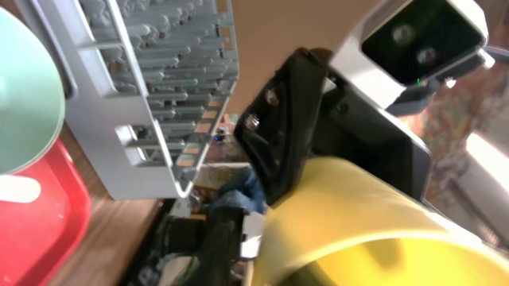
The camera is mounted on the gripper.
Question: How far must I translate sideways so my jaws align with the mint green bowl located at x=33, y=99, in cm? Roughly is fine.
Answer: It's 19 cm left.

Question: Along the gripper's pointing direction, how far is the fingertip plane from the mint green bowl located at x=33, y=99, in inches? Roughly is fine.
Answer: Around 6 in forward.

